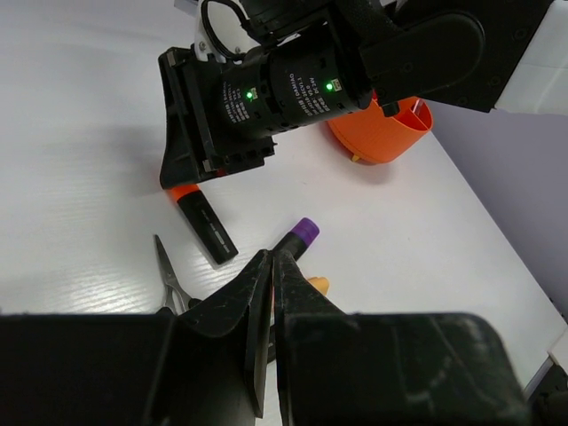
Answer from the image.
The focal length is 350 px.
Question: What's the distance from my viewpoint to the spot at [275, 74], in inches?
Answer: The spot at [275, 74] sits about 8.5 in away.

Question: How far off is the spot at [231, 29] from whoever took this picture, in inches?
Answer: Maybe 10.5 in.

Question: Let me know the depth of the spot at [200, 79]. Give it in inches.
Answer: I'd estimate 9.6 in.

